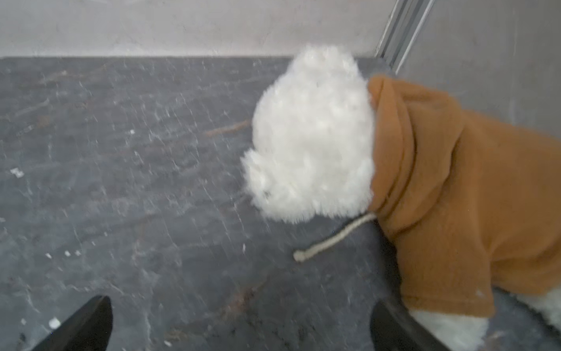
Is the point at [414, 60] less than 19 centimeters out from the lens? Format: JSON -> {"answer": false}
Depth reading at the brown hoodie @ [455, 186] in cm? Format: JSON -> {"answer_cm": 18.3}
For this image, determine the depth of the point at [349, 245]. I need it in cm. Format: JSON -> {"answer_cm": 23.6}
